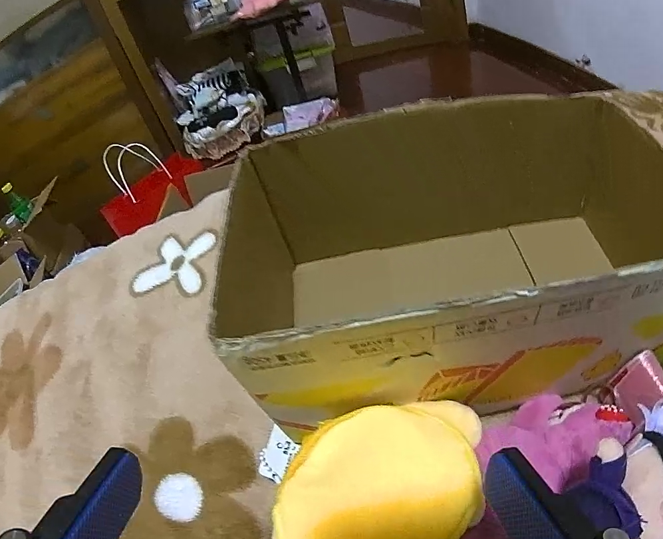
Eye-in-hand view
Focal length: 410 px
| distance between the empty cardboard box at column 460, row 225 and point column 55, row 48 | 132.7 cm |
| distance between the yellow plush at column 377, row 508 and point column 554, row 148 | 24.7 cm |
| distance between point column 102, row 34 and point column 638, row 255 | 128.1 cm |
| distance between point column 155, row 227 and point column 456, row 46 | 202.2 cm |
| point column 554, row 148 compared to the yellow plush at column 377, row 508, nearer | the yellow plush at column 377, row 508 |
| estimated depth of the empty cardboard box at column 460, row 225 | 29.1 cm |
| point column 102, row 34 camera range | 90.3 cm |
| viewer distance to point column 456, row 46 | 186.2 cm |
